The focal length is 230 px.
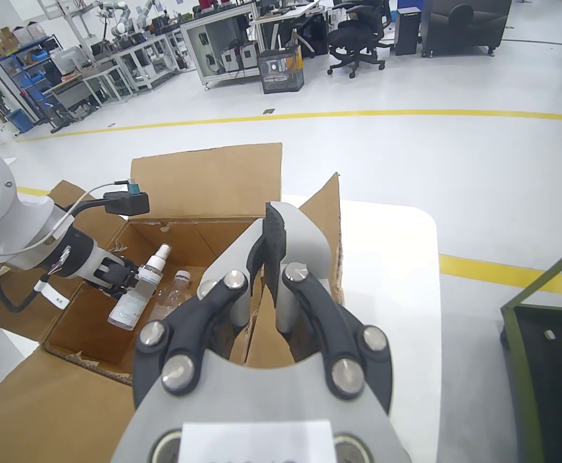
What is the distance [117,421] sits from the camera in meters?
0.197

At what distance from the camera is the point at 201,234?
0.387 m

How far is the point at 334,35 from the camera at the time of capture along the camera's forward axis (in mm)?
2407

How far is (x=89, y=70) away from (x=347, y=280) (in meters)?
5.633

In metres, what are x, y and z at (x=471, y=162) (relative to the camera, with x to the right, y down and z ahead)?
(1.215, -0.439, 1.403)

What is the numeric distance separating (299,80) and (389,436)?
10.075 feet

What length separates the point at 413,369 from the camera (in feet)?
1.062

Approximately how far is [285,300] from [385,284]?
0.373 meters

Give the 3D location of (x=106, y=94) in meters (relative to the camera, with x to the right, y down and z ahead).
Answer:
(-3.565, -2.774, 4.095)

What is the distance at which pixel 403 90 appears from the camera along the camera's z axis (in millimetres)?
2130

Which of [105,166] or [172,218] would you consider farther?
[105,166]

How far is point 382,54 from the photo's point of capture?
2822mm

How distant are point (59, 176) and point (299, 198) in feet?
10.973

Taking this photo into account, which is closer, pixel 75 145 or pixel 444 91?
pixel 444 91

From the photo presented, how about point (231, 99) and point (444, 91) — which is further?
point (231, 99)

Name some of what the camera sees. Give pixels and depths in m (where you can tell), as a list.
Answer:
- pale cap [183,274]: 0.453 m
- large brown cardboard box [206,178]: 0.361 m
- transparent cap [163,251]

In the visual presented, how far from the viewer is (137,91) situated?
3.915 meters

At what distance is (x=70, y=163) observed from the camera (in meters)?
2.634
